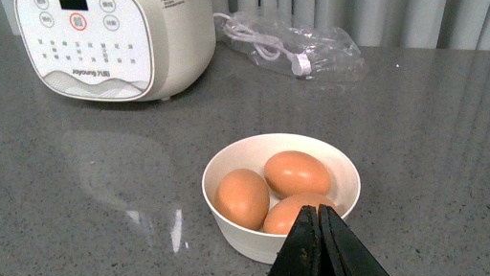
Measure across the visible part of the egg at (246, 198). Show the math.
True size ≈ 4.2 cm
Edges: (218, 185), (268, 208)
Size in the image = √((268 - 218)² + (208 - 185)²) = 55 px
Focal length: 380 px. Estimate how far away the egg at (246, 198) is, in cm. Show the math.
Depth = focal length · true size / size in the image = 380 · 4.2 / 55 = 29.0 cm
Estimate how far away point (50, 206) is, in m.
0.325
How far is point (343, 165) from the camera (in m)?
0.310
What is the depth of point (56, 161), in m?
0.378
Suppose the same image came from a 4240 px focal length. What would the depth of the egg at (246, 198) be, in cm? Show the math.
Depth = focal length · true size / size in the image = 4240 · 4.2 / 55 = 323.8 cm
